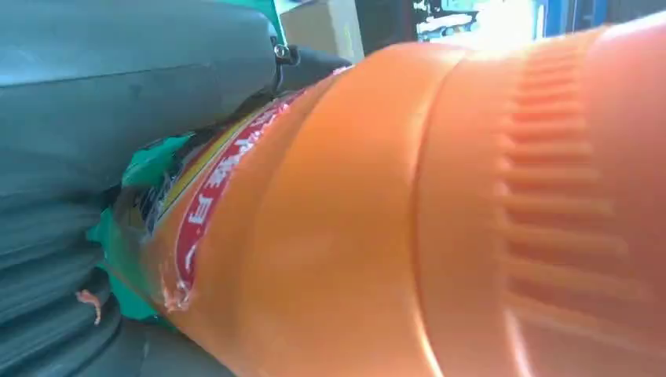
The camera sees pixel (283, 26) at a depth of 0.82 m.
